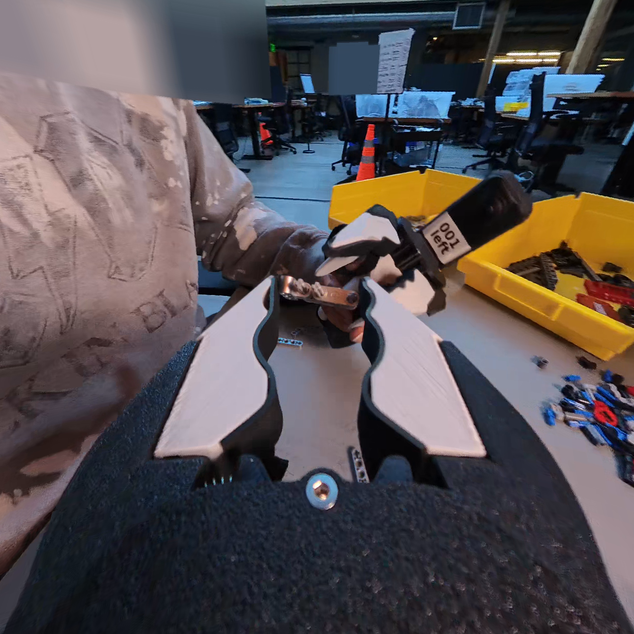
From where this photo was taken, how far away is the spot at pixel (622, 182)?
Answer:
about 258cm
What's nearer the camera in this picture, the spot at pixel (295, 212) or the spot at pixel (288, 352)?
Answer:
the spot at pixel (288, 352)
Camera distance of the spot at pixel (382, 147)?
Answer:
about 248cm
